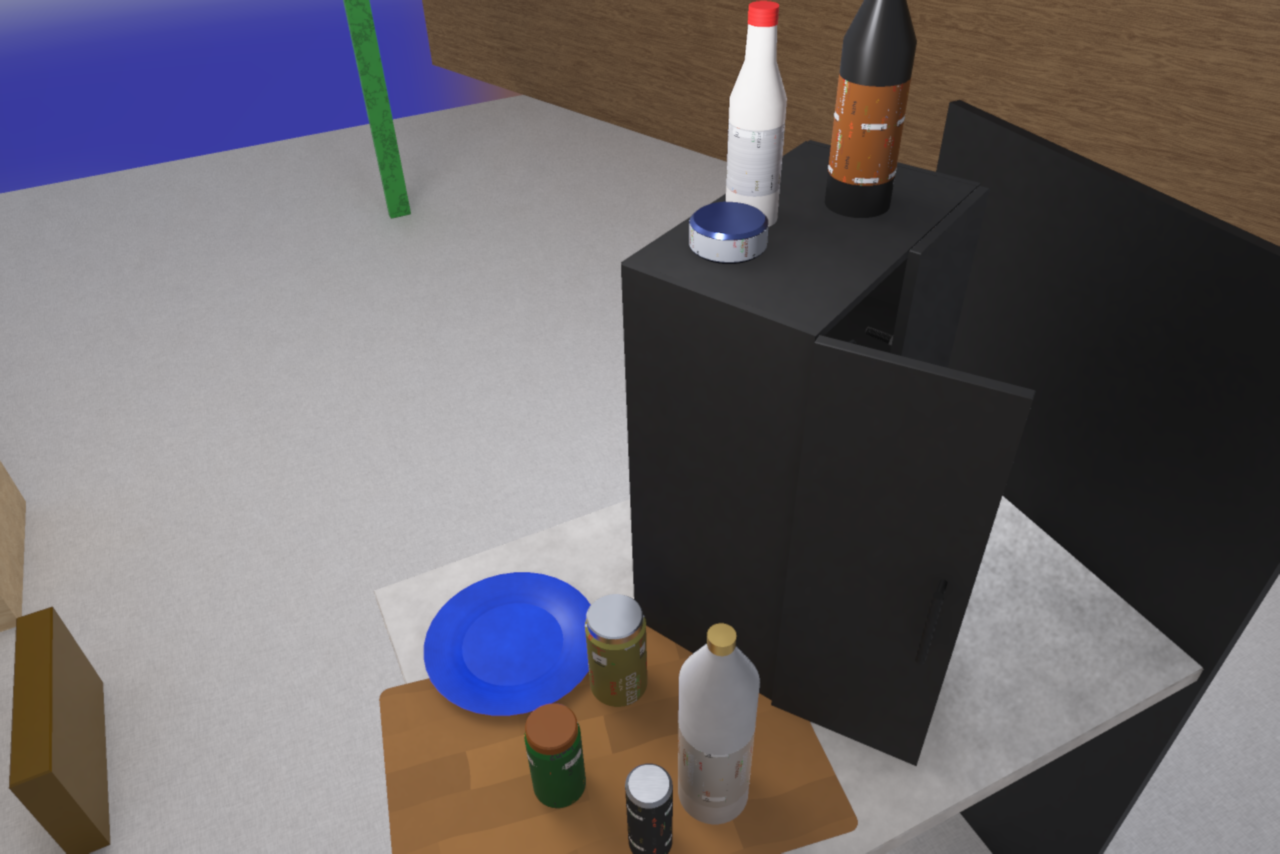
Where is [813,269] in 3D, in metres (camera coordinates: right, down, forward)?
(0.183, -0.166, 0.969)

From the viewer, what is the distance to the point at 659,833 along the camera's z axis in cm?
104.1

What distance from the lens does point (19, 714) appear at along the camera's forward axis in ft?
6.136

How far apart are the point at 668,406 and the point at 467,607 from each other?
519mm

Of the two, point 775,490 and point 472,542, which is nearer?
point 775,490

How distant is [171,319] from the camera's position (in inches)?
140.89

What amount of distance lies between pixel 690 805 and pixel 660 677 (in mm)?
205

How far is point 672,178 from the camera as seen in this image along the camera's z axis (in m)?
4.472

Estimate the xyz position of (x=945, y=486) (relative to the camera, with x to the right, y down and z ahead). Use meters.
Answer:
(0.296, 0.058, 0.890)

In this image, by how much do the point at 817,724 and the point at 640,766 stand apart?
297mm

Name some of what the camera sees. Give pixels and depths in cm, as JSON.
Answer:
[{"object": "bottle", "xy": [757, 118], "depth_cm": 95.9}, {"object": "plate", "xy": [508, 643], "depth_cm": 132.8}]

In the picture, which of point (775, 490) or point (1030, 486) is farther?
point (1030, 486)

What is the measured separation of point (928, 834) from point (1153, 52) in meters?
2.680

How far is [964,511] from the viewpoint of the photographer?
0.897 m

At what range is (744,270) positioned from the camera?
3.183ft

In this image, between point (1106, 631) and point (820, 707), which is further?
point (1106, 631)

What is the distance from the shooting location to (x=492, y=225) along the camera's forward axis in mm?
4131

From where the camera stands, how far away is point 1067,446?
54.37 inches
